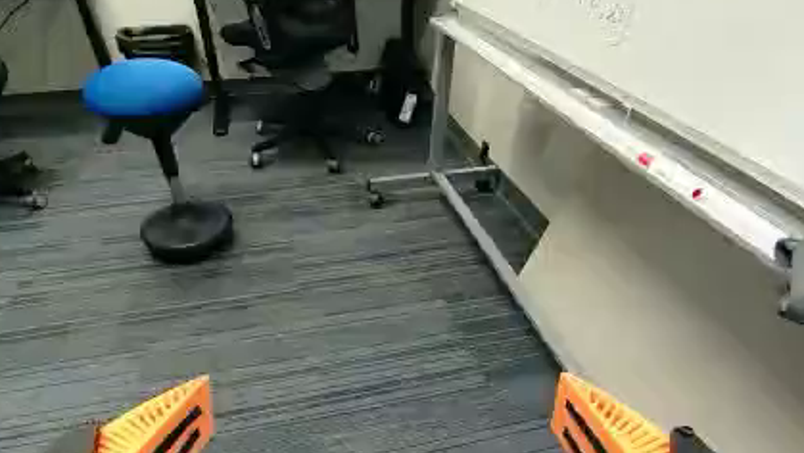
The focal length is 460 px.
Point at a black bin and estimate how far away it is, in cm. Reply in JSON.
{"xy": [158, 43], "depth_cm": 237.9}
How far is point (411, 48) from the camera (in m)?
2.67
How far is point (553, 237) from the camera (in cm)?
135.7
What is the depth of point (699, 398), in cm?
90.9
